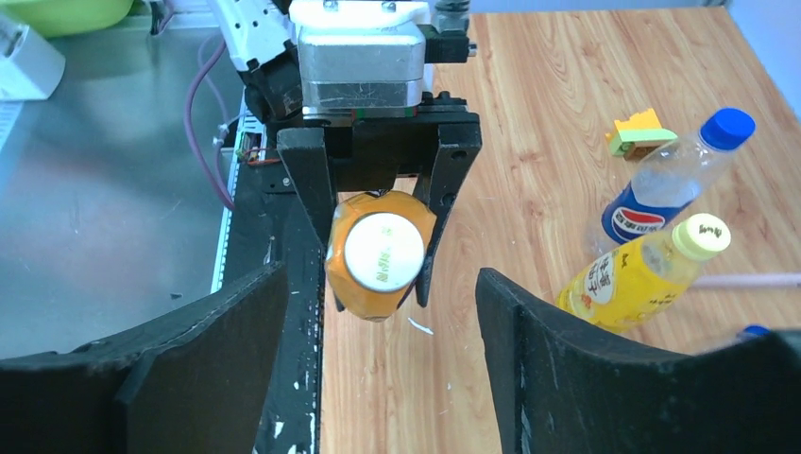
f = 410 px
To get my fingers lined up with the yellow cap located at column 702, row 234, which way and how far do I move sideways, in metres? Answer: 0.218 metres to the right
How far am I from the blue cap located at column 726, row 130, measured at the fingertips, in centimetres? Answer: roughly 31.5 centimetres
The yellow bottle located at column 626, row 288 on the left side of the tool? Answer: no
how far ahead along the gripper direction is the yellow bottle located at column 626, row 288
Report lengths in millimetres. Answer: roughly 98 millimetres
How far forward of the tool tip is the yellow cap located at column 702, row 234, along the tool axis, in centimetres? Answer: roughly 9.3 centimetres
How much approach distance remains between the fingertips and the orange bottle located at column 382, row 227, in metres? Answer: roughly 0.016 metres
